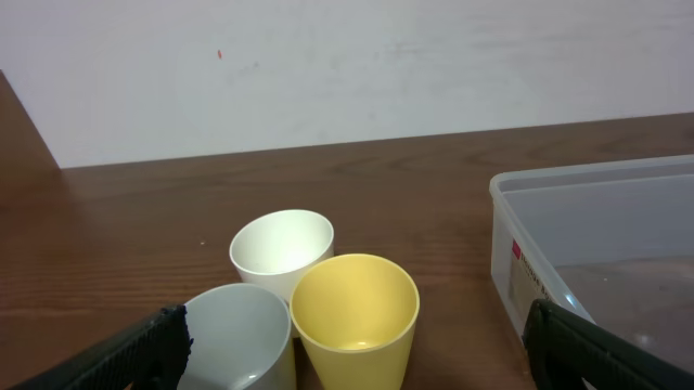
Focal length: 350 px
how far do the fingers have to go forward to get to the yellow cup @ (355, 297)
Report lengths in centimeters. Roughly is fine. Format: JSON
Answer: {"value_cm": 13}
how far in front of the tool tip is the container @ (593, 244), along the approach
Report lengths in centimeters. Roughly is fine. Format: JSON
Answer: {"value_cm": 20}
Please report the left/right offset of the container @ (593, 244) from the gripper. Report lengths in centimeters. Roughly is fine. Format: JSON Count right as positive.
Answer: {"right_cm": 22}
